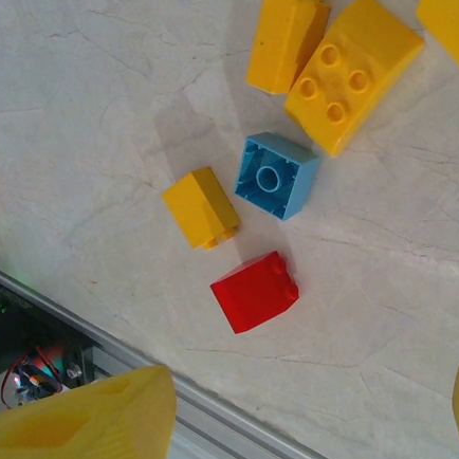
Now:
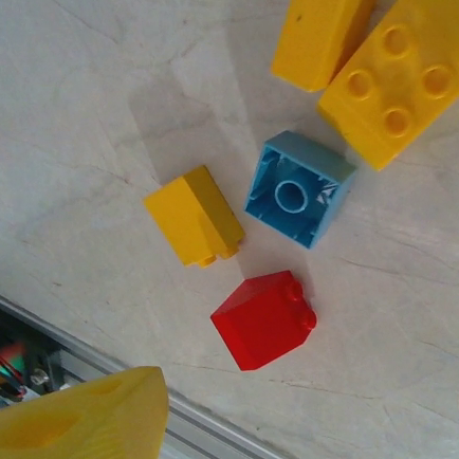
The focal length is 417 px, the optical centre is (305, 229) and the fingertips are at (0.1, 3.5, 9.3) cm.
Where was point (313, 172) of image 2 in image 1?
[282, 157]
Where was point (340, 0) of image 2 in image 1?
[286, 30]
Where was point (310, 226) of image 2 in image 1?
[283, 202]
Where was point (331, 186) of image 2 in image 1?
[295, 167]
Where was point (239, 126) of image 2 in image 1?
[234, 133]
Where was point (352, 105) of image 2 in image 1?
[305, 103]
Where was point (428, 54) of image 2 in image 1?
[352, 63]
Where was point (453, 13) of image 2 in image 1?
[367, 34]
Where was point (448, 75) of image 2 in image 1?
[367, 76]
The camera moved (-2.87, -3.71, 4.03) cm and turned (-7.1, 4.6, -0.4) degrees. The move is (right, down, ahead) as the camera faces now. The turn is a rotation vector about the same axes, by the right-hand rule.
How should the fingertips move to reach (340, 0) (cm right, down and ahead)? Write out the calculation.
Match in image 1: (286, 30)
Lens distortion: small
Corrected for the turn = (286, 30) rotated by (7.1, -4.6, 0.4) degrees = (251, -40)
Disparity in x = 251 − 340 = -89 px
Pixels from centre = 251 − 305 = -54 px
Depth = (focal length × move right − pixels from centre × move ahead) / disparity = (417 × (-2.87) − (-54) × 4.03) / (-89) = (-1196.79 − (-217.62)) / (-89) = -979.17 / (-89) = 11.0 cm
Right of the camera = (x − centre x) × depth / focal length = (340 − 305) × 11.0 / 417 = 0.9 cm
Down from the camera = (y − centre y) × depth / focal length = (0 − 229) × 11.0 / 417 = -6.0 cm
From the fingertips = (right, down, depth) − fingertips = (0.9, -6.0, 11.0) − (0.1, 3.5, 9.3) = (0.8, -9.5, 1.7) cm
Between the fingers? no
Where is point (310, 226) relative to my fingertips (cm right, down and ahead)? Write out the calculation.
Match in image 1: (283, 202)
Lens distortion: small
Corrected for the turn = (283, 202) rotated by (7.1, -4.6, 0.4) degrees = (249, 149)
Disparity in y = 149 − 226 = -77 px
Pixels from centre = 149 − 229 = -80 px
Depth = (focal length × move down − pixels from centre × move ahead) / disparity = (417 × (-3.71) − (-80) × 4.03) / (-77) = (-1547.07 − (-322.4)) / (-77) = -1224.67 / (-77) = 15.9 cm
Right of the camera = (x − centre x) × depth / focal length = (310 − 305) × 15.9 / 417 = 0.2 cm
Down from the camera = (y − centre y) × depth / focal length = (226 − 229) × 15.9 / 417 = -0.1 cm
From the fingertips = (right, down, depth) − fingertips = (0.2, -0.1, 15.9) − (0.1, 3.5, 9.3) = (0.1, -3.6, 6.6) cm
Between the fingers? no
